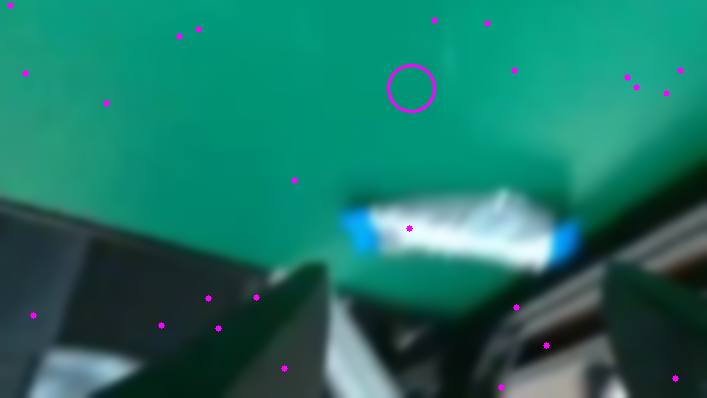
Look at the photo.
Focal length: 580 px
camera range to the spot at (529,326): 29.8cm
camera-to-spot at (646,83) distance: 17.0cm
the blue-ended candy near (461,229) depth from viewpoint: 23.7cm
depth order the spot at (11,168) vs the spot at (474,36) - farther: the spot at (11,168)
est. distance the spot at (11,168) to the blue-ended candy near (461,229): 20.4cm
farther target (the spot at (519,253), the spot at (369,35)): the spot at (519,253)
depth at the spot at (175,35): 19.2cm
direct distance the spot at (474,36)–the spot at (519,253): 10.7cm
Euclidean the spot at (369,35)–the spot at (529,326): 18.9cm
